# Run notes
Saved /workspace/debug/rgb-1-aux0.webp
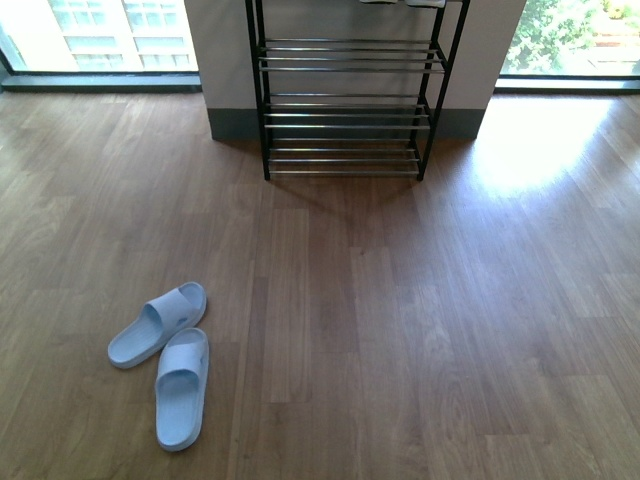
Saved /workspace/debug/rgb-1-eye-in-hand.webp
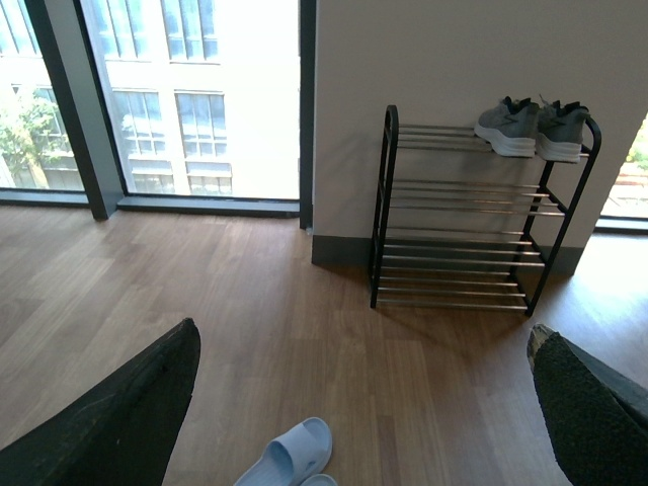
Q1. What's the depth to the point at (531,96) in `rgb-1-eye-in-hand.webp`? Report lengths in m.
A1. 1.053 m

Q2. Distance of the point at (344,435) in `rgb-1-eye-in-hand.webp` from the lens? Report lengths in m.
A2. 0.805 m

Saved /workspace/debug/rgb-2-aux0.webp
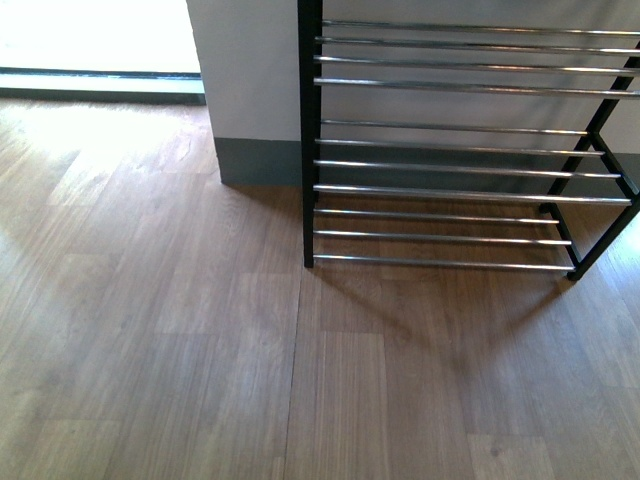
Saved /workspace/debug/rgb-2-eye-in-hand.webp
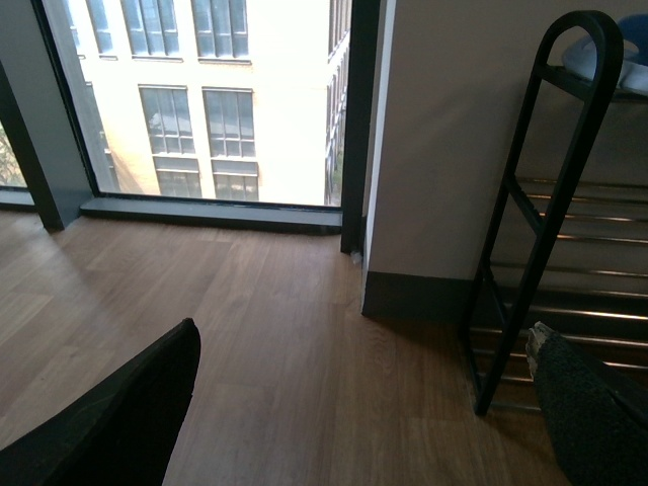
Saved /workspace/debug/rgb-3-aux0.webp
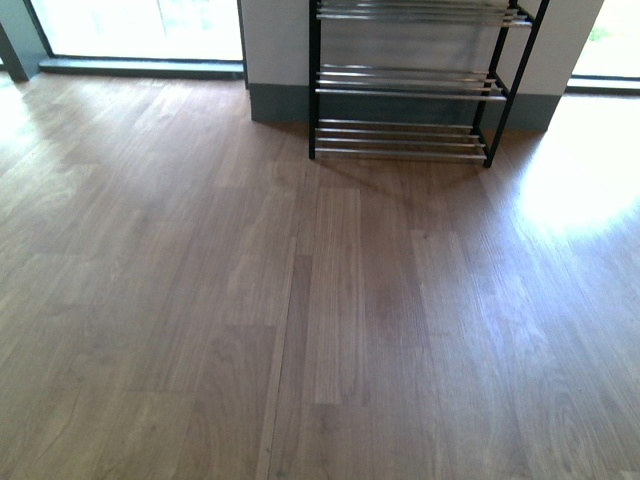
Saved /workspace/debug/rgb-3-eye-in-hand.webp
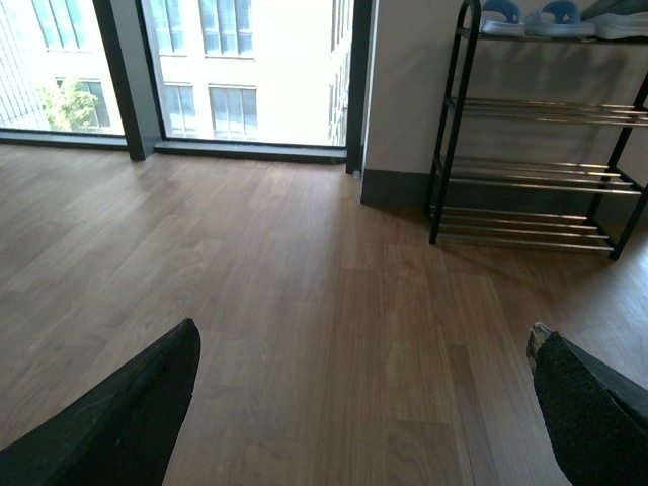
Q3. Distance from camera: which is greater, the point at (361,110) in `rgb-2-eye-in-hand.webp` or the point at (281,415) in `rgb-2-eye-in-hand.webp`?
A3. The point at (361,110) in `rgb-2-eye-in-hand.webp`

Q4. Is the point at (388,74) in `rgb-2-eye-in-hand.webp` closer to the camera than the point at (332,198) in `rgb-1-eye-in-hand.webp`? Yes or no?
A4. Yes

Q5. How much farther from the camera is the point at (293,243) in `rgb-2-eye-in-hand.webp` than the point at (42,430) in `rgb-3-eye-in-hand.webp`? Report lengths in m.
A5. 0.983 m

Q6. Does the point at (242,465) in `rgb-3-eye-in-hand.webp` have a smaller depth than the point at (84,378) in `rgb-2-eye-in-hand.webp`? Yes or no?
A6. Yes

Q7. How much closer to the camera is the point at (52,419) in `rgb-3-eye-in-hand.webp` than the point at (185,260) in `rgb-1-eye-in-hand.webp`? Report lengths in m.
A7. 1.262 m

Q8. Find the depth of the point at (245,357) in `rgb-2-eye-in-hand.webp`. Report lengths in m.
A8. 0.729 m

